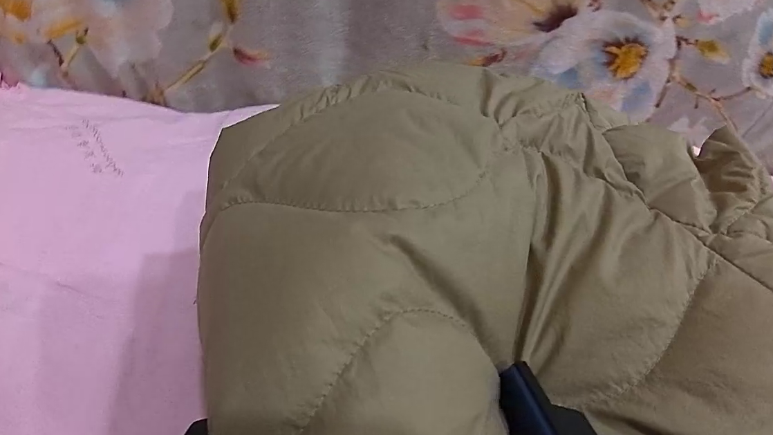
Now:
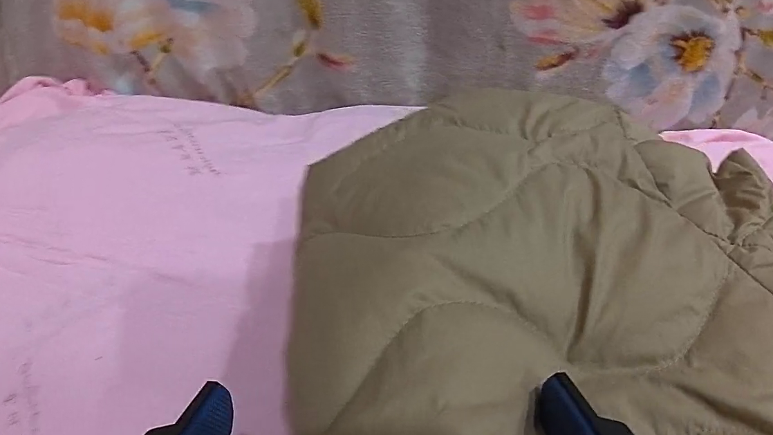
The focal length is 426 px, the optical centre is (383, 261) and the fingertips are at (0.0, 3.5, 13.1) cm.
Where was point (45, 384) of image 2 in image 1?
out of view
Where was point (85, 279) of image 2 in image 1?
out of view
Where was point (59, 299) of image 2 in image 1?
out of view
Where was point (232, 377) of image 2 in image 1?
[124, 398]
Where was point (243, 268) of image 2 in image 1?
[141, 277]
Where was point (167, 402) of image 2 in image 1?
[60, 424]
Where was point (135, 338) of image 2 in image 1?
[28, 352]
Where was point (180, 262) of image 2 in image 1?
[75, 269]
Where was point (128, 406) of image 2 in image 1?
[18, 427]
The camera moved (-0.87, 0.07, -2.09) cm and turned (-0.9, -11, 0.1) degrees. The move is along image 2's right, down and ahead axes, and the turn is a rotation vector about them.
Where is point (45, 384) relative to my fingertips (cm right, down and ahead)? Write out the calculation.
Same point in image 1: out of view, so can't triangulate
Estimated depth ≈ 18.8 cm
Right of the camera ≈ -20.3 cm
Down from the camera ≈ 7.4 cm
From the fingertips = (right, down, depth) − fingertips = (-20.3, 7.4, 18.8) − (0.0, 3.5, 13.1) = (-20.3, 3.9, 5.7) cm
Between the fingers? no
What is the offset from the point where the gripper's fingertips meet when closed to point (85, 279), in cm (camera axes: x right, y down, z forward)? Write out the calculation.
Same point in image 1: out of view, so can't triangulate
Estimated depth ≈ 24.1 cm
Right of the camera ≈ -20.6 cm
Down from the camera ≈ 1.2 cm
From the fingertips = (right, down, depth) − fingertips = (-20.6, 1.2, 24.1) − (0.0, 3.5, 13.1) = (-20.6, -2.3, 11.0) cm
Between the fingers? no
